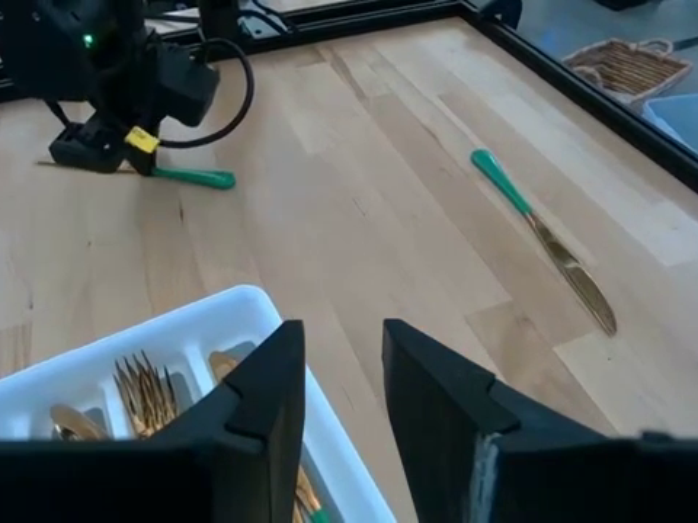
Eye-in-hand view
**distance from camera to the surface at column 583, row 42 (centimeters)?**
Approximately 270.0cm

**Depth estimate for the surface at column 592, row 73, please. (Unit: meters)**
Approximately 2.041m

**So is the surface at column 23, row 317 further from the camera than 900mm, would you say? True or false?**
False

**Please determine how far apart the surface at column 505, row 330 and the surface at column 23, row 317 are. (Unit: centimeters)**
Approximately 39.1cm

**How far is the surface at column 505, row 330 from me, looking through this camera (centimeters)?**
Approximately 38.1cm

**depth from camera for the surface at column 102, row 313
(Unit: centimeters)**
Approximately 37.4cm

